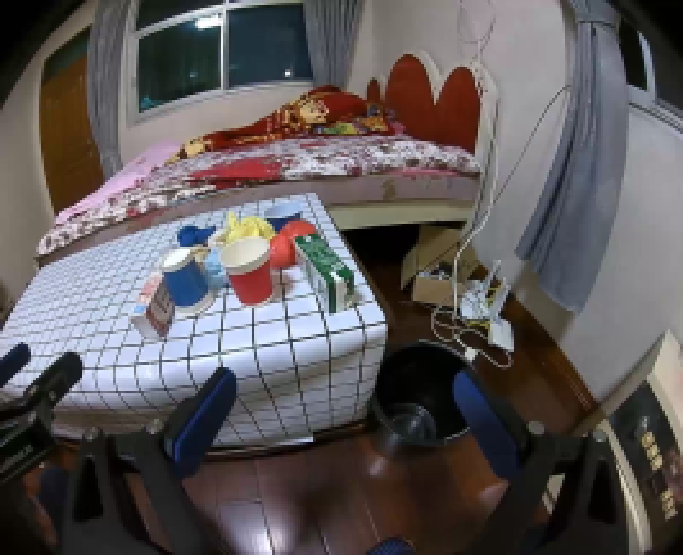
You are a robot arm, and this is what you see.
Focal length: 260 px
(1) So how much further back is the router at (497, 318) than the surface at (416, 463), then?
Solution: 32.3 cm
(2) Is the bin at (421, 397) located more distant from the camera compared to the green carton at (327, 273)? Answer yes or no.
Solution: Yes
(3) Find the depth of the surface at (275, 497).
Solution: 47.2 cm
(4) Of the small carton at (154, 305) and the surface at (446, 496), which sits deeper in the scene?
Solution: The surface at (446, 496)
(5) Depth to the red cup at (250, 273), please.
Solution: 30.9 cm
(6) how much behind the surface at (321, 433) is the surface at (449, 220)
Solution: 55.2 cm
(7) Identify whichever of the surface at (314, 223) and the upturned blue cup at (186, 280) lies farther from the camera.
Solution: The surface at (314, 223)
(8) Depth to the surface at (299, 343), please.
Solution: 30.8 cm
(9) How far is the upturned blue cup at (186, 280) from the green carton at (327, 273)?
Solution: 19.6 cm
